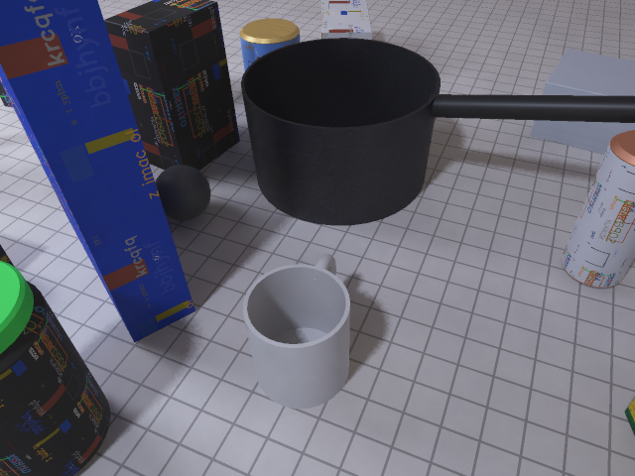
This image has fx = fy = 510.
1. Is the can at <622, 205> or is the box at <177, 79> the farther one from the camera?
The box.
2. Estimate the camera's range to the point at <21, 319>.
About 269 millimeters.
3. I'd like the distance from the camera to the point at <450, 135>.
About 636 millimeters.
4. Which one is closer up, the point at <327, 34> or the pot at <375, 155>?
The pot at <375, 155>.
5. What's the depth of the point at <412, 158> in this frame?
About 492 millimeters.
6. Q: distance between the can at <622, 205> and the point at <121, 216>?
About 369 millimeters.
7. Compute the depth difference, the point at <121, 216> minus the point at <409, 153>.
About -137 millimeters.
